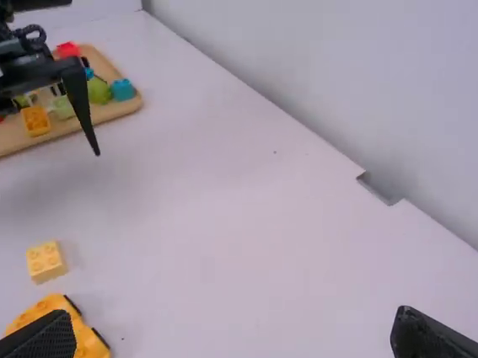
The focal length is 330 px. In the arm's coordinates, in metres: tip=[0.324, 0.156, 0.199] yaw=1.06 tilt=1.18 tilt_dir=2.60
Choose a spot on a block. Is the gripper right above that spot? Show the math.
Block: at (45, 262)
Where the gripper would land: below the picture
Error right in the picture ≈ -0.182 m
Error up in the picture ≈ 0.149 m
Picture right, in the arm's axes = (cos(yaw), sin(yaw)) = (cos(1.06), sin(1.06)) = (0.489, 0.872)
Picture up, in the arm's axes = (-sin(yaw), cos(yaw)) = (-0.872, 0.489)
Move = error right · picture right + error up · picture up = -0.182 · (0.489, 0.872) + 0.149 · (-0.872, 0.489) = (-0.219, -0.086) m
Goal = tip + move = (0.324, 0.156) + (-0.219, -0.086) = (0.105, 0.070) m
Length of the move = √((-0.219)² + (-0.086)²) = 0.235 m
Lined up (within 0.02 m)? 0.235 ≥ 0.02, so no
